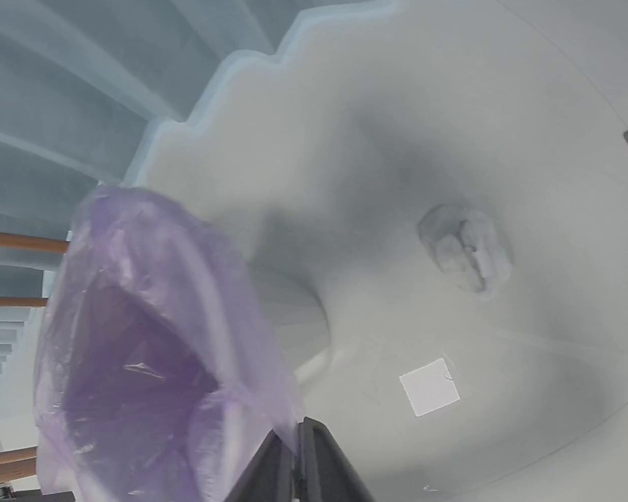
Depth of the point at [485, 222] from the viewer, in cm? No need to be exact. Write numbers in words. twenty-six centimetres
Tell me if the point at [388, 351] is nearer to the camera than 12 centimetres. no
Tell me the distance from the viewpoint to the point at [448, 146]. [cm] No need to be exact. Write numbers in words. thirty-two centimetres
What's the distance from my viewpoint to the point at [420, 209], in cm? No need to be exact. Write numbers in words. thirty-two centimetres
